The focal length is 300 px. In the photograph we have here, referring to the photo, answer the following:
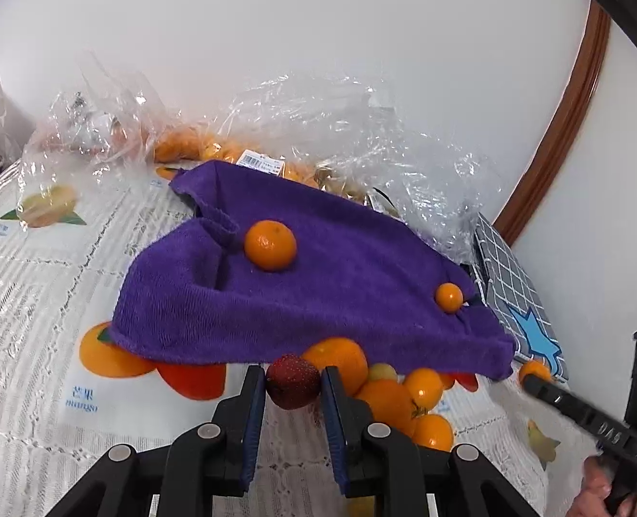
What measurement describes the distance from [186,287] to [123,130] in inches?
8.85

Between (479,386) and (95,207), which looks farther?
(479,386)

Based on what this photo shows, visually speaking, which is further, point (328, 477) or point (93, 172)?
point (93, 172)

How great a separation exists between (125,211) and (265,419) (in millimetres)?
209

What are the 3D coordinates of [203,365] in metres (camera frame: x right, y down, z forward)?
(-0.062, 0.057, 0.144)

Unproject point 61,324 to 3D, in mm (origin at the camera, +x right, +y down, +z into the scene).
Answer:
(-142, 31, 115)

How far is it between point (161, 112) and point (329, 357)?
35.1 cm

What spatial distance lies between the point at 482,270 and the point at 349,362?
1.256ft

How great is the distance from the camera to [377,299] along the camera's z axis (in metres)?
0.272

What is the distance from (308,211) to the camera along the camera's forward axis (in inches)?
13.47

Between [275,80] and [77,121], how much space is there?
0.265 metres

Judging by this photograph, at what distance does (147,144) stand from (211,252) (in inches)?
7.87

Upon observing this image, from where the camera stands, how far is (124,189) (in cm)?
24.4

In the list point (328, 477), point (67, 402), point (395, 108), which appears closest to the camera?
point (67, 402)

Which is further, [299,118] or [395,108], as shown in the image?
[395,108]

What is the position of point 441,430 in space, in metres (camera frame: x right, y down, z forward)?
(0.078, 0.101, 0.147)

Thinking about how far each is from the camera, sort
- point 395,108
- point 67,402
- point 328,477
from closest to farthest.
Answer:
point 67,402 → point 328,477 → point 395,108

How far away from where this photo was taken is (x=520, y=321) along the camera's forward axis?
398 millimetres

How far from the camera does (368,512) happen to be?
0.321 feet

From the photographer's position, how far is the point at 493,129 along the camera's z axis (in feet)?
1.785

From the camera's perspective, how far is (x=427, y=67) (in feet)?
1.446

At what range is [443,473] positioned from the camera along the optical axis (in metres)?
0.058

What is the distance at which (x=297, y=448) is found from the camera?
5.11 inches
